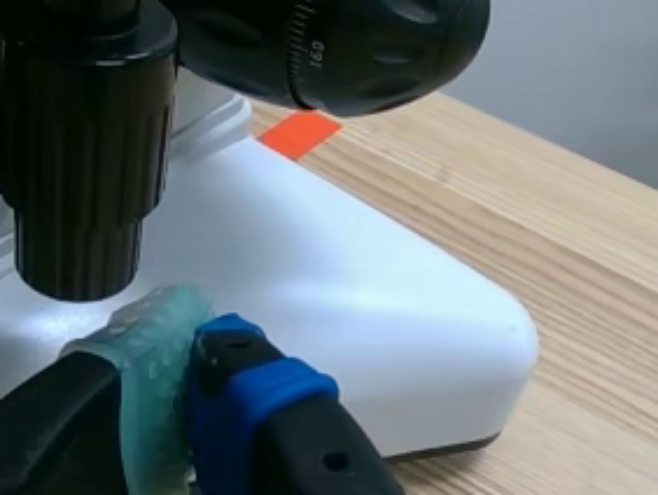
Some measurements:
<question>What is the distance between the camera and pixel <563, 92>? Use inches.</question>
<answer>48.3 in</answer>
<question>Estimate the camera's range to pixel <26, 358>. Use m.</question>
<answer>0.172 m</answer>
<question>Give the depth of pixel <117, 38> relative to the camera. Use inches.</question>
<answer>5.1 in</answer>
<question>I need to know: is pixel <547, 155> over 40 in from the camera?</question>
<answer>no</answer>
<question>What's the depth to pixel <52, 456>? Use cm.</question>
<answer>9.0 cm</answer>
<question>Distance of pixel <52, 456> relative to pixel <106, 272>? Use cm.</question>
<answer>6.4 cm</answer>
